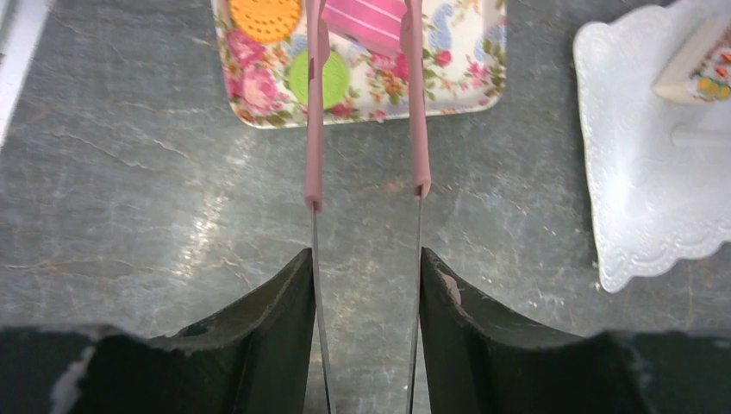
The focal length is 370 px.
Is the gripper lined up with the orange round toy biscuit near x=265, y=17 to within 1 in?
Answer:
No
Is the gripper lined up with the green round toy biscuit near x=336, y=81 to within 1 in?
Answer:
No
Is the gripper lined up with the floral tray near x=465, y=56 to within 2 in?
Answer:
No
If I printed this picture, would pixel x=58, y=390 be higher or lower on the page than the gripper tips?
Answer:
Lower
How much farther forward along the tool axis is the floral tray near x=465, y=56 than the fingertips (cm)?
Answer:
20.5 cm
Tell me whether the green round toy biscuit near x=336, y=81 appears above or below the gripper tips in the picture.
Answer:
Above
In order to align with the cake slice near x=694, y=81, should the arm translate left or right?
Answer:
Right
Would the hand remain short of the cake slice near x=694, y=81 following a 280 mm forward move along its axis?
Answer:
No
